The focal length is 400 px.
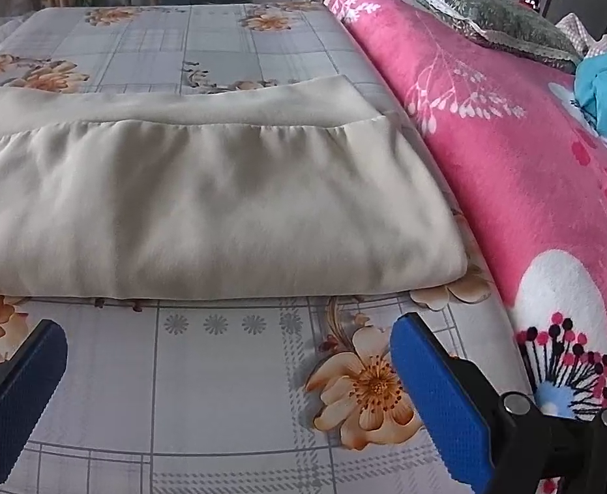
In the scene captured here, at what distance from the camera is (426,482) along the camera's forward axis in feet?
0.685

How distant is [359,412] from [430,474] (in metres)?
0.064

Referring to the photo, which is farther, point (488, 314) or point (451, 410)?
point (488, 314)

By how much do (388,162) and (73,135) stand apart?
25.9cm

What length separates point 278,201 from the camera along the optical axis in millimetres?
285

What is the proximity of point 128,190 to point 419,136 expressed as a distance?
0.315m

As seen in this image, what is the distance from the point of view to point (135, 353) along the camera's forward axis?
8.91 inches

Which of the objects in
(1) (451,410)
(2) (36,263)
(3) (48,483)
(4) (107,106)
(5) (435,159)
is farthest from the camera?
(5) (435,159)

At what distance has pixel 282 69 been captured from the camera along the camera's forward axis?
0.489 metres

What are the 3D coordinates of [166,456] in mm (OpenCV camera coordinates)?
(-70, 118, 192)

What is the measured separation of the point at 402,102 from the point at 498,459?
1.629ft

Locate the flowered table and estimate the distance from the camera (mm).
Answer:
(230,432), 210 mm

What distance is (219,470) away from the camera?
0.194 meters

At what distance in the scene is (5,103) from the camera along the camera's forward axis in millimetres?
292

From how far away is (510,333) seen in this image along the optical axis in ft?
0.890

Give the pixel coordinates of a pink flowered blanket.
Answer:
(588, 236)

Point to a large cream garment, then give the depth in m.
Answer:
(159, 197), 0.256 m

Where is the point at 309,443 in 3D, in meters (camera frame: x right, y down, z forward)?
(0.008, 0.114, 0.215)

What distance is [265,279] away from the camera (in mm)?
249

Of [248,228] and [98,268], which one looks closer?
[98,268]
